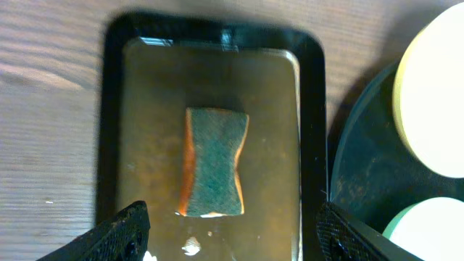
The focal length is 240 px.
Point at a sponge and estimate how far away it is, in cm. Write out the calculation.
Pixel: (216, 126)
Edge pixels: (211, 216), (216, 108)
Size in pixels = sqrt((216 - 211)^2 + (216 - 108)^2) = 108 px
Actual size: about 8.9 cm
Distance = focal length * actual size / size in pixels = 240 * 8.9 / 108 = 19.8 cm
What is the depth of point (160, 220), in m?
0.211
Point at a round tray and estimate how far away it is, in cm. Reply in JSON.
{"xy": [382, 181], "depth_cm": 26.1}
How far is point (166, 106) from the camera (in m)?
0.221
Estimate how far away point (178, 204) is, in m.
0.215
